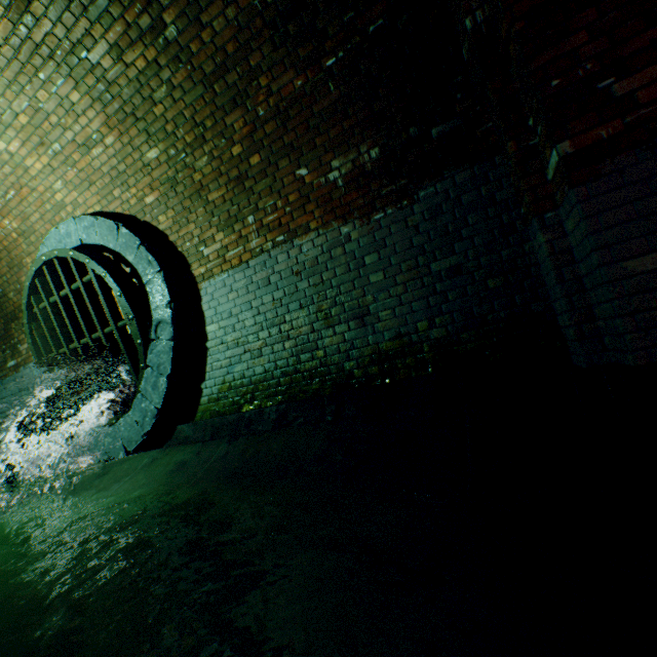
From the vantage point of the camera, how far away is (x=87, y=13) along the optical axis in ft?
10.1

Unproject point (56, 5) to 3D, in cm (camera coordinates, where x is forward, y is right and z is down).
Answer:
(302, -250, -297)

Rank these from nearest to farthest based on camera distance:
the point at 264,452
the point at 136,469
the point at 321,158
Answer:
the point at 264,452 → the point at 321,158 → the point at 136,469

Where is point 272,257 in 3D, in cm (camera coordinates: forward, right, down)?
(361, -61, -78)

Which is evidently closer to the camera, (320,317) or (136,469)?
(320,317)

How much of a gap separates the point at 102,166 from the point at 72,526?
13.3 feet

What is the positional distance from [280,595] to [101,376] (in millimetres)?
4583

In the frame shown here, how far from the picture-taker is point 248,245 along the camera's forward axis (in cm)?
374

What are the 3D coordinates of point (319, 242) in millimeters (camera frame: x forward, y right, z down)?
(3340, -89, -871)

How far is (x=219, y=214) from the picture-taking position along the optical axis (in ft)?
12.8

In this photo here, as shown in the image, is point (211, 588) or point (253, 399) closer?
point (211, 588)

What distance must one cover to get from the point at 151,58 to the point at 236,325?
2838 mm

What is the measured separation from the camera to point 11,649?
4.99ft

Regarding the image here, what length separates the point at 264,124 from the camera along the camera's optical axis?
11.2 ft

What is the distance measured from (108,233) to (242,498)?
12.7 ft

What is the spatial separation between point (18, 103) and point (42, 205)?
55.7 inches

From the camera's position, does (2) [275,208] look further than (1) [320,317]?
Yes

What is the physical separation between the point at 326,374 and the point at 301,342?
436 millimetres

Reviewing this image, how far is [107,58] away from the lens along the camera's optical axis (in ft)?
11.0

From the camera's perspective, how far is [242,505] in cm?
231

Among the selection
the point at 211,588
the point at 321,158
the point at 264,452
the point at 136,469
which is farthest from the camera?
the point at 136,469

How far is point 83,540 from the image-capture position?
2.60 meters

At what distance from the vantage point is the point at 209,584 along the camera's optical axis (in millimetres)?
1676
